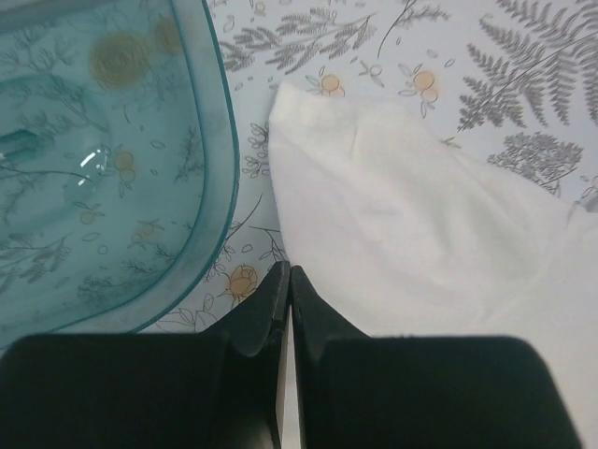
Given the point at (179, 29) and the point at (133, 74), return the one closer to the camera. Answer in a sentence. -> That's the point at (179, 29).
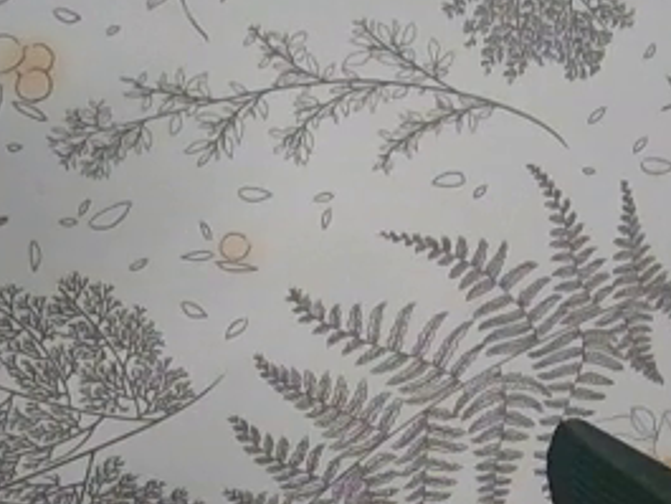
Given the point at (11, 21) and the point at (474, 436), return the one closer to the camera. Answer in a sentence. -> That's the point at (11, 21).
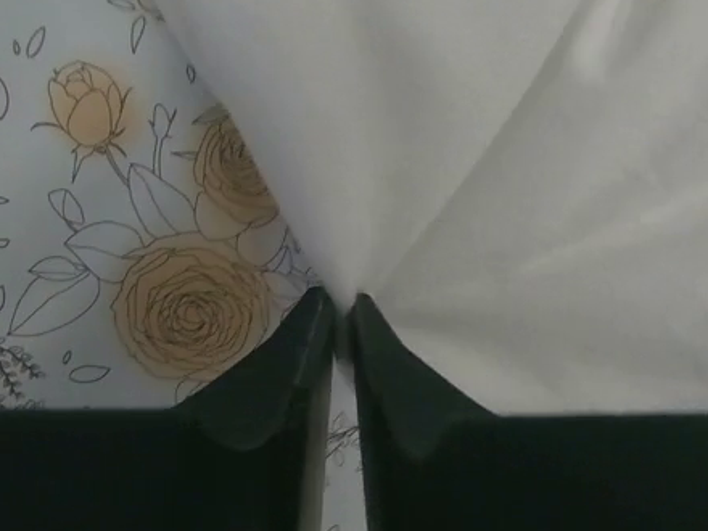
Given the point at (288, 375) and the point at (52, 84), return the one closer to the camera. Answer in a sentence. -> That's the point at (288, 375).
